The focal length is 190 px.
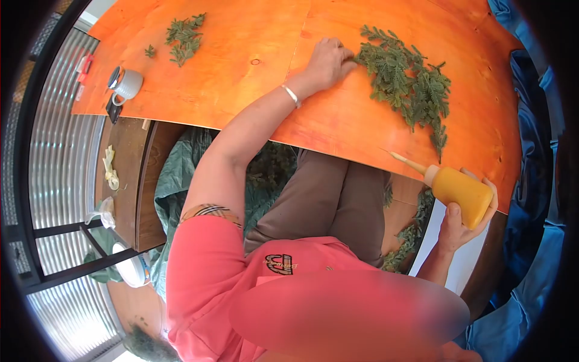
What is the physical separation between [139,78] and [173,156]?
0.977ft

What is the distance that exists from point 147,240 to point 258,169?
519mm

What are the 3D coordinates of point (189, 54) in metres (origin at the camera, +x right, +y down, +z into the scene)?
(-0.263, -0.330, 0.373)

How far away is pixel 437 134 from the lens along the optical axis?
269mm

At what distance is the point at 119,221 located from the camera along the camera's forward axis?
0.463 meters

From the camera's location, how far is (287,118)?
0.345 meters

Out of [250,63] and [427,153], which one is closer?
[427,153]

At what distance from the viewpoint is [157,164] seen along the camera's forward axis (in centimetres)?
48.5

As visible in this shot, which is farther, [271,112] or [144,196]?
[144,196]

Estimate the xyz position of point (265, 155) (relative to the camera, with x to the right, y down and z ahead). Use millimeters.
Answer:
(-92, -97, 817)

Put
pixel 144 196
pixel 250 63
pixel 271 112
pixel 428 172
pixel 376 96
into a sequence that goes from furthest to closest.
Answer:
pixel 144 196 > pixel 250 63 > pixel 376 96 > pixel 271 112 > pixel 428 172

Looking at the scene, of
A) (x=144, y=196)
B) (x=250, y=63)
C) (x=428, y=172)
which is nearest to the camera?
(x=428, y=172)

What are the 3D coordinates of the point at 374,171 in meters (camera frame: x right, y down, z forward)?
(0.187, -0.011, 0.367)

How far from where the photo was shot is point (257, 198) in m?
0.736

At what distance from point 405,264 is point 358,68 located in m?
0.887

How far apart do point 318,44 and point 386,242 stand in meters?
0.889

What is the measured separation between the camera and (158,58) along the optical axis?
0.420 metres

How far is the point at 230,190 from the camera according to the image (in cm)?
24.2

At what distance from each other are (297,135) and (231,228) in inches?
8.21

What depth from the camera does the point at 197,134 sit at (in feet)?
1.812

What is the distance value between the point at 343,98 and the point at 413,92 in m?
0.152

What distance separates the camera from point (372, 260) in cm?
37.6

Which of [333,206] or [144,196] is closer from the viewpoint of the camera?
[333,206]
